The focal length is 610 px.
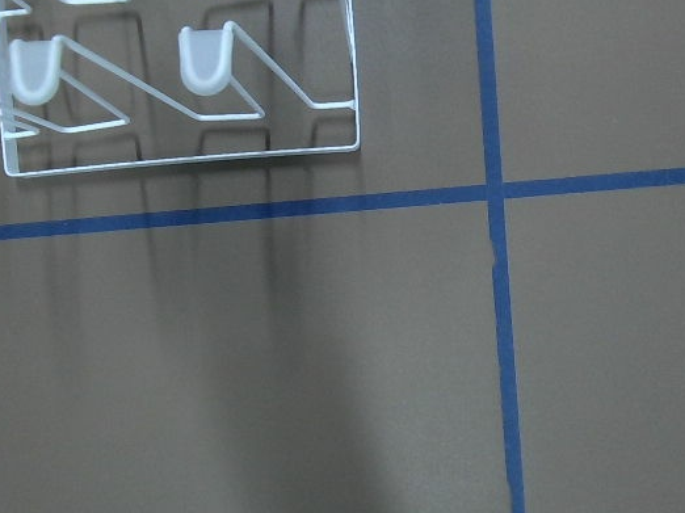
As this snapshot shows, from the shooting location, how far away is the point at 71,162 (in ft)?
1.266

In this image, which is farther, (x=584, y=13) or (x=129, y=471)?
(x=129, y=471)

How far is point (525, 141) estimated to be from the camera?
368mm

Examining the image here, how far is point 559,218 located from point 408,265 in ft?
0.311

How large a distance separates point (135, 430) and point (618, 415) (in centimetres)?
30.3

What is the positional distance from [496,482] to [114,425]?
24.6cm

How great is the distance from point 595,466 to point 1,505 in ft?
1.266

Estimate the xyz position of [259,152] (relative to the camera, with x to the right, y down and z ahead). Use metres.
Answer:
(-0.052, -0.064, 0.373)

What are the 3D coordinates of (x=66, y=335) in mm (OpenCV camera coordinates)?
(-182, 52, 396)

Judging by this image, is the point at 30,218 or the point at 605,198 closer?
the point at 605,198

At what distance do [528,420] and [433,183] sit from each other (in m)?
0.157

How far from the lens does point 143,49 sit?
37.9 centimetres

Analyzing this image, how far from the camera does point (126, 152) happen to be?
1.257 feet

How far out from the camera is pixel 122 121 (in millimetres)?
380

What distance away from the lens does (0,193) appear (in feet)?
1.289

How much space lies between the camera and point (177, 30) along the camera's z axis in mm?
377

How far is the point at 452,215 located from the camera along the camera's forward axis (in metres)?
0.374

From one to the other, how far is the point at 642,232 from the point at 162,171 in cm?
29.8

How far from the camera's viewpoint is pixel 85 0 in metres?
0.376

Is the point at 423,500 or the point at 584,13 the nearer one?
the point at 584,13

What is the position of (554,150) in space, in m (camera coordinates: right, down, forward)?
(0.128, -0.064, 0.367)
